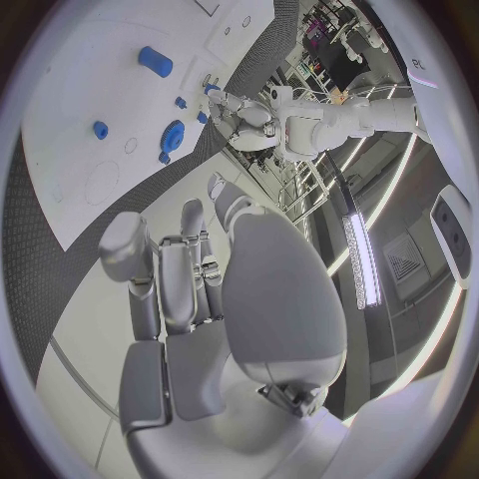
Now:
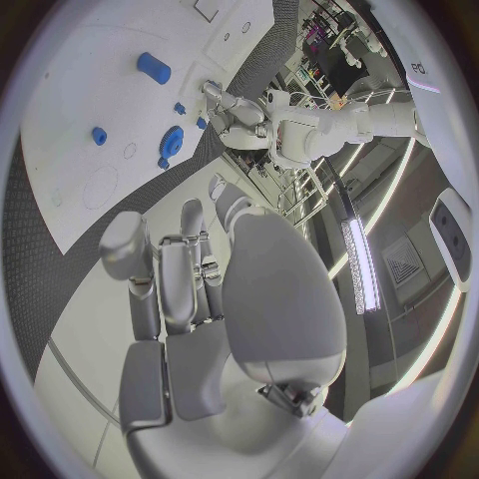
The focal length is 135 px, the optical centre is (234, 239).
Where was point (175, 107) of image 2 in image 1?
[176, 101]
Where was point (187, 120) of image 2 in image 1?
[188, 114]
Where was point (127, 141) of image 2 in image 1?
[128, 135]
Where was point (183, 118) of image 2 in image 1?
[184, 112]
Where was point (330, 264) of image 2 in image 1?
[331, 260]
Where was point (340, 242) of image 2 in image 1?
[341, 238]
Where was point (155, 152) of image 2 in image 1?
[156, 146]
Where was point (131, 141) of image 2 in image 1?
[132, 135]
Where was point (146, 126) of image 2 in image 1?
[147, 120]
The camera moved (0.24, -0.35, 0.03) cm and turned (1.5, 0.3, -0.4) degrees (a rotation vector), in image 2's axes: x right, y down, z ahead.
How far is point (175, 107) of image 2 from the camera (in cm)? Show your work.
In image 1: (176, 101)
Lens distortion: too large to triangulate
Depth: about 17.7 cm
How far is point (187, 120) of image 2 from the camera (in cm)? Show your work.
In image 1: (188, 114)
Lens distortion: too large to triangulate
Depth: about 23.7 cm
